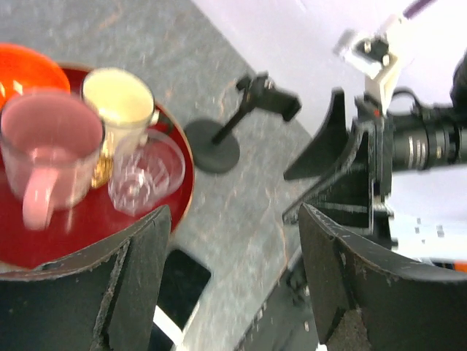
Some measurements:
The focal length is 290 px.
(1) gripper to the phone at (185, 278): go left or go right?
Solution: Left
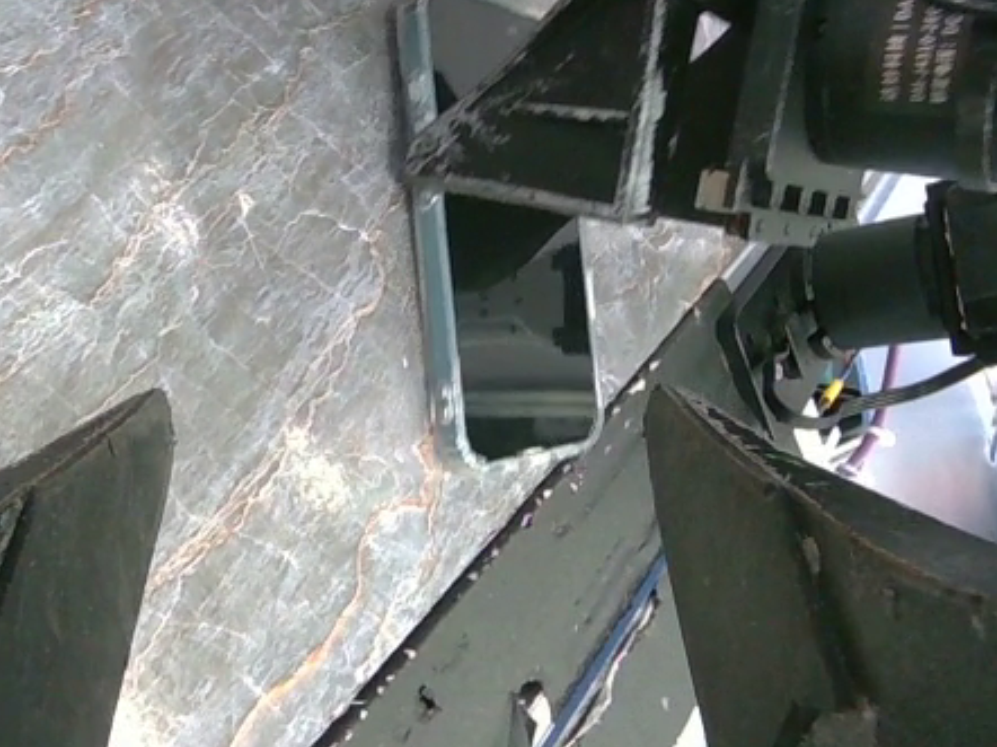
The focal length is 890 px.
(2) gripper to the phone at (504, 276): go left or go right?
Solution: Right
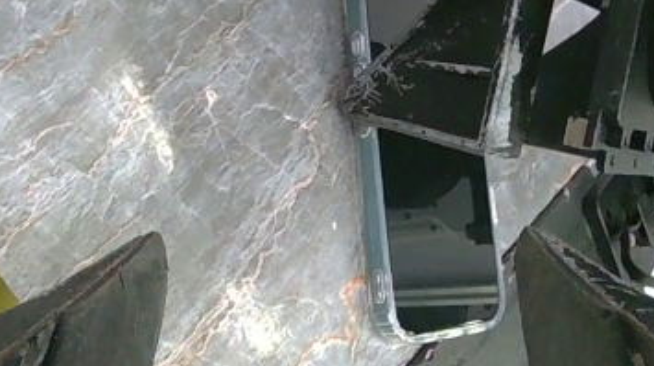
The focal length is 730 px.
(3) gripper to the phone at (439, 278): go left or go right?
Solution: Right
